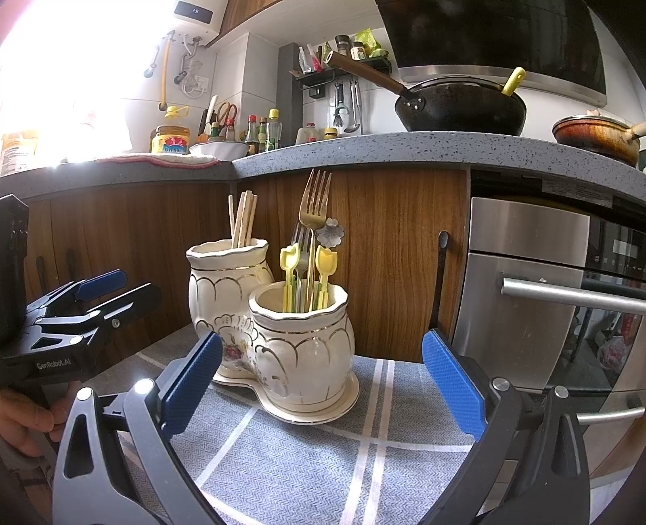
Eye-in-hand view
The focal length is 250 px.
Query: Quick one: depth of the spot at (191, 77) (millimeters)? Tell me briefly.
Result: 790 millimetres.
Query: How far is the spot at (376, 234) from where the picture was taken (millimeters)? Answer in a sentence.
Result: The spot at (376, 234) sits about 381 millimetres away.
Query: What distance separates the gold fork at (313, 226) from the camera (millimeters)? Tell me briefly.
Result: 236 millimetres from the camera.
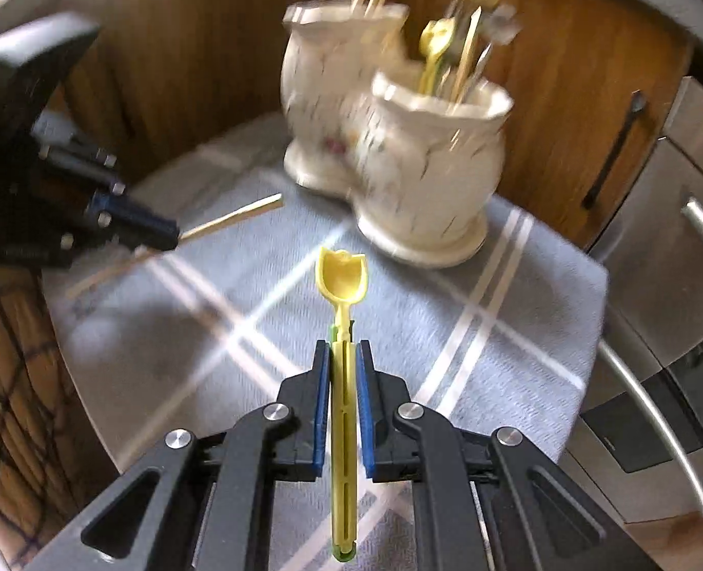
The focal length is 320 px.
Query: Quick one: depth of the yellow plastic spoon at (342, 277) (millimeters)? Tell me briefly.
Result: 140 millimetres.
Query: How far is the holder at (425, 155) from where the picture was taken (millimeters)? Answer in a sentence.
Result: The holder at (425, 155) sits about 149 millimetres away.
Query: What distance separates the cloth at (446, 309) from the camera (millimeters)? Tell me briefly.
Result: 207 millimetres from the camera.
